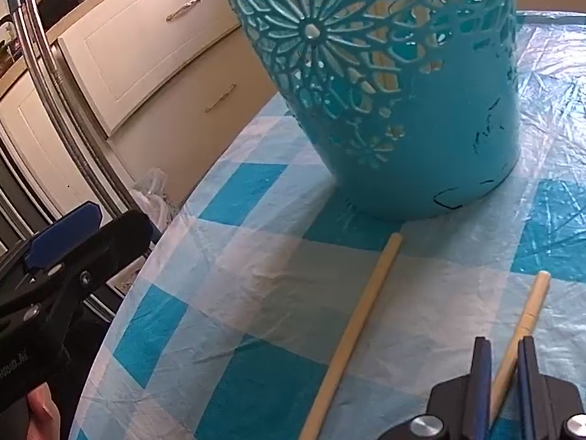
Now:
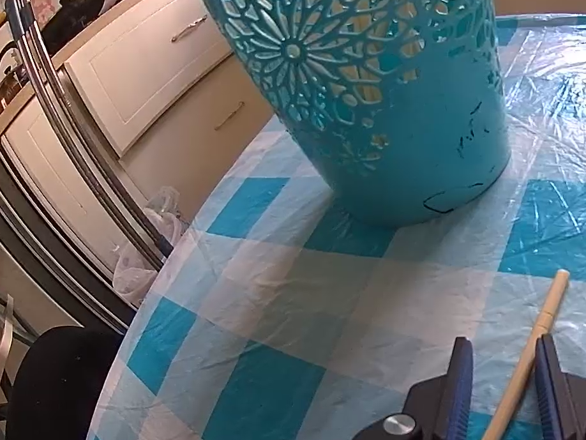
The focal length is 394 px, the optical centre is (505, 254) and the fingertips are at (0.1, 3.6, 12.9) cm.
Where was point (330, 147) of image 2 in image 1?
[341, 136]
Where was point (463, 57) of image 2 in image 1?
[486, 50]
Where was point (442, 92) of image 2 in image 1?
[463, 85]
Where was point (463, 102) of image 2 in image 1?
[483, 97]
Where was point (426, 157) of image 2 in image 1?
[442, 151]
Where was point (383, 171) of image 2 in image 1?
[395, 163]
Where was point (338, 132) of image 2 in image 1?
[351, 120]
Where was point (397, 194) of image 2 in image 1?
[407, 187]
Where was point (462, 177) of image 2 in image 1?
[475, 174]
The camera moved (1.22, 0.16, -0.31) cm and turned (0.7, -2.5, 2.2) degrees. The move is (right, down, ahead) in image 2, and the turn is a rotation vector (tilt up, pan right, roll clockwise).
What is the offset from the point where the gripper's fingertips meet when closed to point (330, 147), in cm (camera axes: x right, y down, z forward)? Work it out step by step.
Same point in image 1: (341, 136)
Lens distortion: too large to triangulate
Depth ≈ 14.4 cm
Right of the camera ≈ -7.1 cm
Down from the camera ≈ -4.3 cm
From the fingertips = (right, down, depth) - fingertips = (-7.1, -4.3, 14.4) - (0.1, 3.6, 12.9) = (-7.2, -7.9, 1.5) cm
Between the fingers? no
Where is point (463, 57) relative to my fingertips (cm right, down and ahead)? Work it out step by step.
Same point in image 1: (486, 50)
Lens distortion: noticeable, but triangulation still works here
Corrected for the turn = (486, 50) rotated by (-0.7, 2.5, -2.2) degrees = (496, 57)
Parallax in x = 496 - 463 = 33 px
Pixels from centre = 496 - 505 = -9 px
Depth = (focal length · move right - pixels from centre · move ahead) / parallax = (394 · 1.22 - (-9) · (-0.31)) / 33 = (480.68 - 2.79) / 33 = 477.89 / 33 = 14.5 cm
Right of the camera ≈ -1.7 cm
Down from the camera ≈ -8.0 cm
From the fingertips = (right, down, depth) - fingertips = (-1.7, -8.0, 14.5) - (0.1, 3.6, 12.9) = (-1.8, -11.6, 1.6) cm
Between the fingers? no
